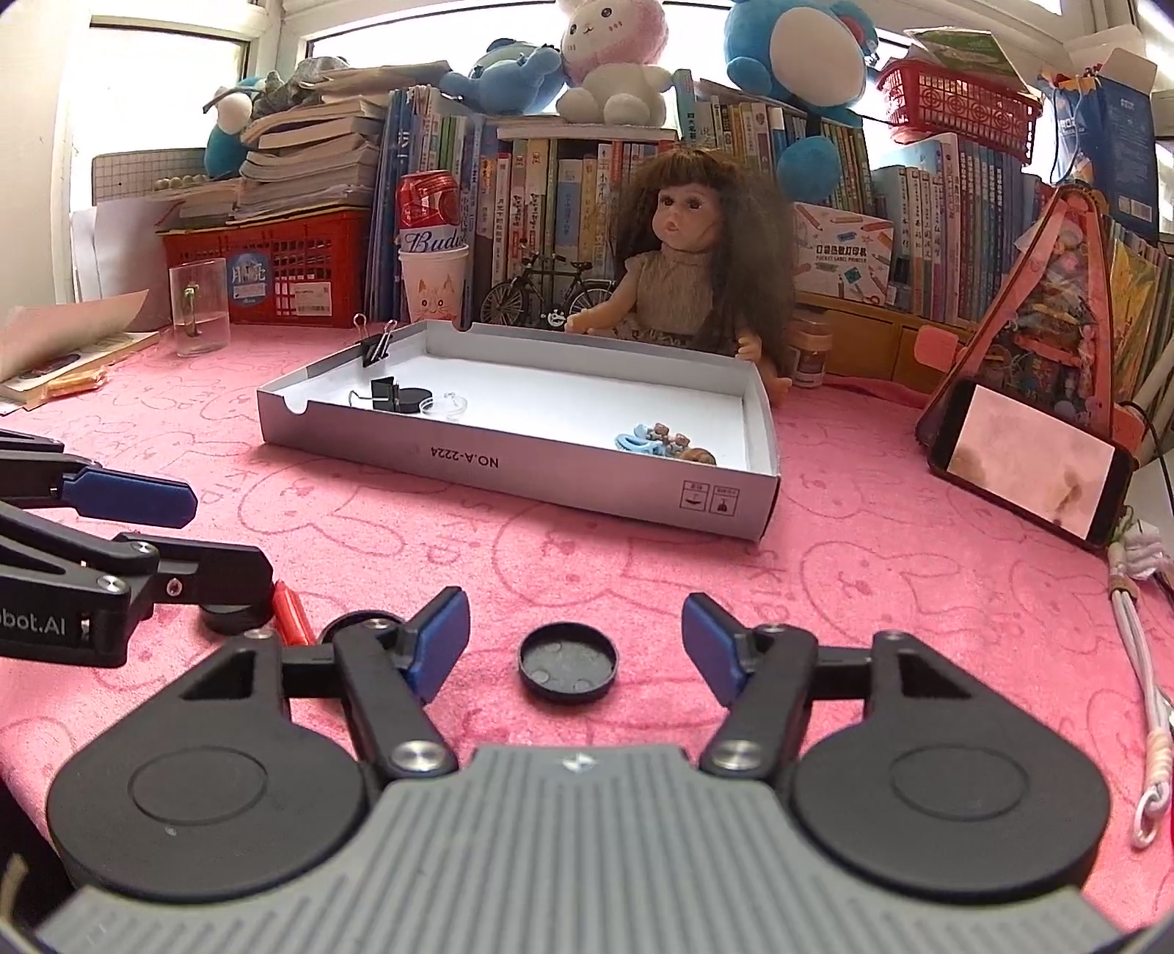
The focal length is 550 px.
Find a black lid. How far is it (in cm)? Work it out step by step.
Location: (567, 661)
Edges: (517, 664), (617, 664)
Size in pixels = 617 - 517 = 100 px
Actual size ≈ 3.3 cm
Depth = focal length × actual size / size in pixels = 550 × 3.3 / 100 = 18.1 cm
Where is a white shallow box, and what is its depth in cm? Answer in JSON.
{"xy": [514, 464], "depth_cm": 26.4}
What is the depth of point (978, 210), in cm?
46.0
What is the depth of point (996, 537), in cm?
27.0
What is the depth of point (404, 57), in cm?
68.1
